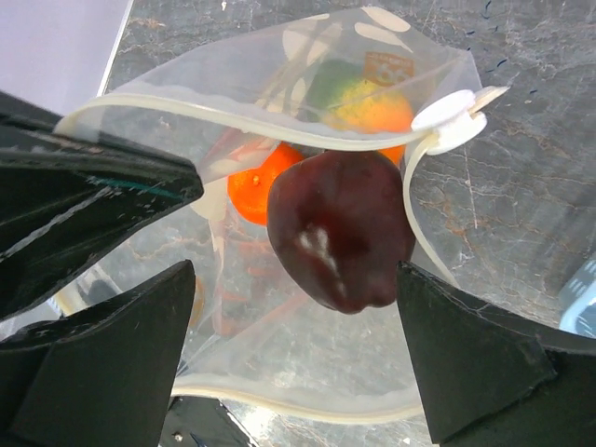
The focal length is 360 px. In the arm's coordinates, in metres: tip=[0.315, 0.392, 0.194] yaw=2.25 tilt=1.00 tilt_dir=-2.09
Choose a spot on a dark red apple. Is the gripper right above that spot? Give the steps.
Dark red apple: pixel (338, 227)
Spot straight below the gripper: (320, 260)
Offset right in the image ≈ 0.008 m
Offset up in the image ≈ 0.015 m
Image right, in the arm's axes = (cos(yaw), sin(yaw)) = (cos(2.25), sin(2.25)) = (-0.628, 0.778)
Image up, in the arm's axes = (-sin(yaw), cos(yaw)) = (-0.778, -0.628)
Move = offset right · image right + offset up · image up = 0.008 · (-0.628, 0.778) + 0.015 · (-0.778, -0.628) = (-0.017, -0.003) m
New position = tip + move = (0.315, 0.392) + (-0.017, -0.003) = (0.298, 0.389) m
Distance to move = √((-0.017)² + (-0.003)²) = 0.017 m
Lined up (within 0.02 m)? 0.017 < 0.02, so yes
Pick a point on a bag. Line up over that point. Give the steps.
Bag: pixel (350, 356)
Spot straight below the gripper: (320, 260)
Offset right in the image ≈ -0.043 m, after correcting for the viewing angle (in raw pixels, the point is right of the landing spot)
Offset up in the image ≈ -0.101 m
Image right, in the arm's axes = (cos(yaw), sin(yaw)) = (cos(2.25), sin(2.25)) = (-0.628, 0.778)
Image up, in the arm's axes = (-sin(yaw), cos(yaw)) = (-0.778, -0.628)
Move = offset right · image right + offset up · image up = -0.043 · (-0.628, 0.778) + (-0.101) · (-0.778, -0.628) = (0.106, 0.030) m
New position = tip + move = (0.315, 0.392) + (0.106, 0.030) = (0.421, 0.422) m
Distance to move = √(0.106² + 0.030²) = 0.110 m
Lined up before the move (within 0.02 m)? 0.110 ≥ 0.02, so no
